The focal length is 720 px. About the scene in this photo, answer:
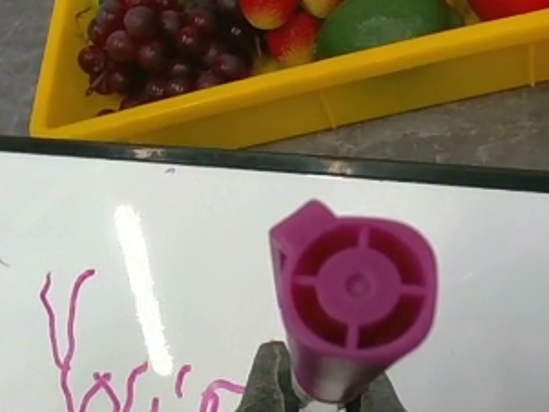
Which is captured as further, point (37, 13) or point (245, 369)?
point (37, 13)

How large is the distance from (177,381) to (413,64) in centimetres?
24.9

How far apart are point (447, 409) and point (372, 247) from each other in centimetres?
14.4

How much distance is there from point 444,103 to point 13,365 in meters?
0.305

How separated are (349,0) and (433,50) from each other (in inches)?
3.00

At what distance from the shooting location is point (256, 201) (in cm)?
21.7

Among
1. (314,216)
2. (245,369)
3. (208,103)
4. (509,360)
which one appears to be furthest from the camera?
(208,103)

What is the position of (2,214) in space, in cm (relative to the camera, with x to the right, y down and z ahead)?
(-9.6, 0.4, 26.2)

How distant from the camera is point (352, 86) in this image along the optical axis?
16.94 inches

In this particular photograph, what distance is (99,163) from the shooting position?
0.243 metres

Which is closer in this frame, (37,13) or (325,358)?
(325,358)

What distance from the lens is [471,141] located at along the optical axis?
43.2 cm

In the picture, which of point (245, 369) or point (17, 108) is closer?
point (245, 369)

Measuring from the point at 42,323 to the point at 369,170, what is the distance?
13.1 centimetres

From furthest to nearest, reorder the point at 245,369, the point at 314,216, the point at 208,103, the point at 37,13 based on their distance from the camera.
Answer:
the point at 37,13 > the point at 208,103 > the point at 245,369 > the point at 314,216

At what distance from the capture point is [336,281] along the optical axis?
0.063 meters

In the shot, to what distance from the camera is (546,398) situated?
179 millimetres

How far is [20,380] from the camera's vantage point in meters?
0.259

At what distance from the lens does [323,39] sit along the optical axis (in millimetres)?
457

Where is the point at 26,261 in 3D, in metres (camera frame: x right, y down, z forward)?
(-0.086, 0.020, 0.257)

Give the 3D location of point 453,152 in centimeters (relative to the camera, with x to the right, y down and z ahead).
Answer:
(10.9, -3.2, 43.2)

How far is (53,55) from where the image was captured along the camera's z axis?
50.7 centimetres

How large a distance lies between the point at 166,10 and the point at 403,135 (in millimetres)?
180
